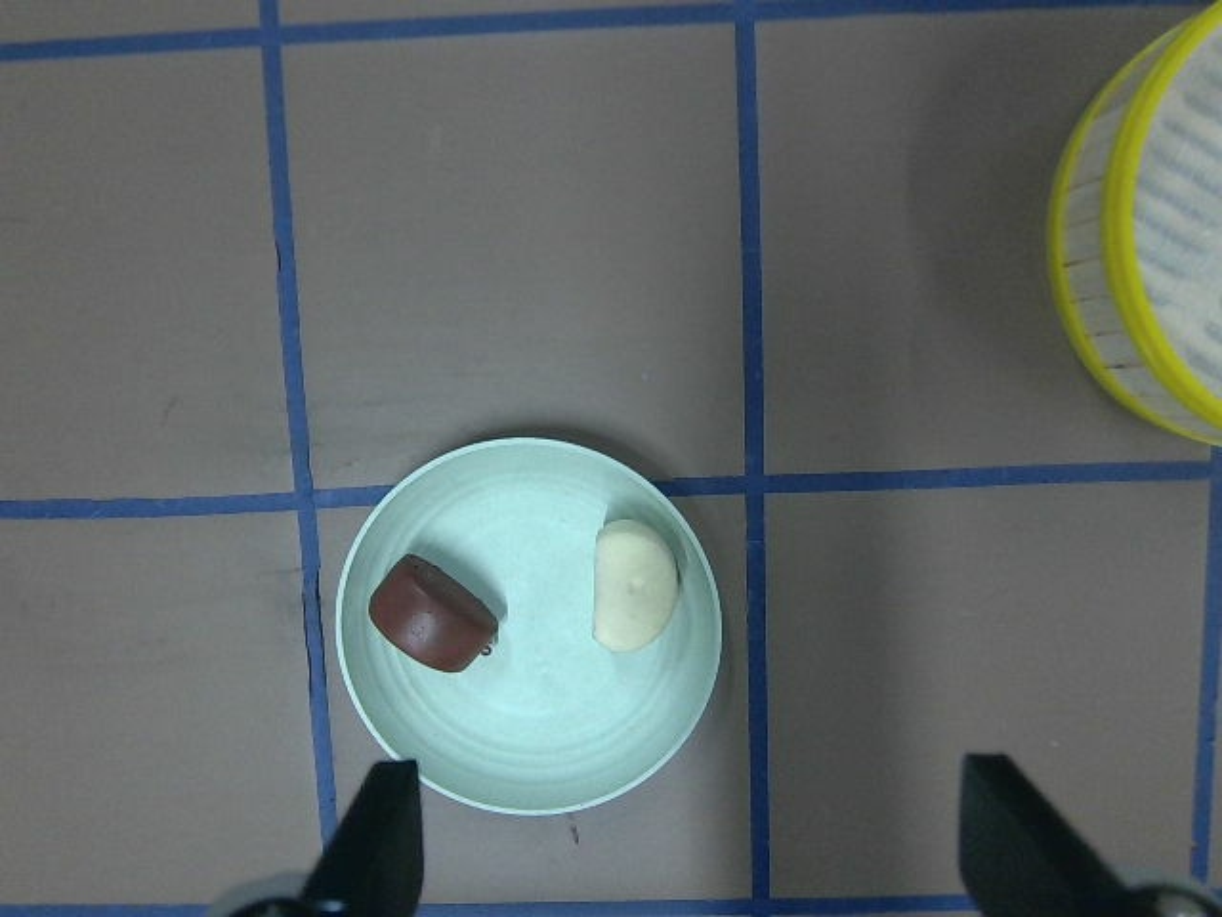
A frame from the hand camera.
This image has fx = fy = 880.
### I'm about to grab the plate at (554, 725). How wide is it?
Approximately 19.9 cm

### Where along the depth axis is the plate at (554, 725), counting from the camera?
Approximately 48.2 cm

